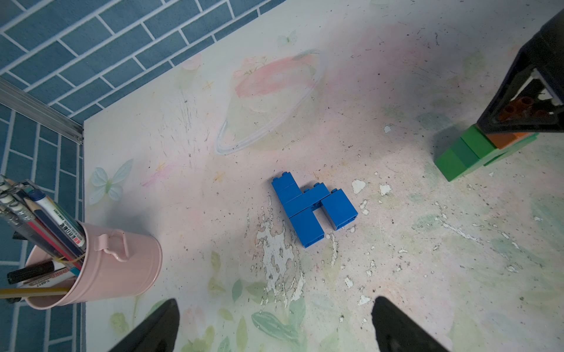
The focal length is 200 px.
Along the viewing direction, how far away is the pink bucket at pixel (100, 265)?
237 mm.
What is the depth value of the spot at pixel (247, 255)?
295 mm.
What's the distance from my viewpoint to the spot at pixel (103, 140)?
454 mm.
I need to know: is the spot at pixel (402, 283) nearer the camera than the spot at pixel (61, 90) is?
Yes.
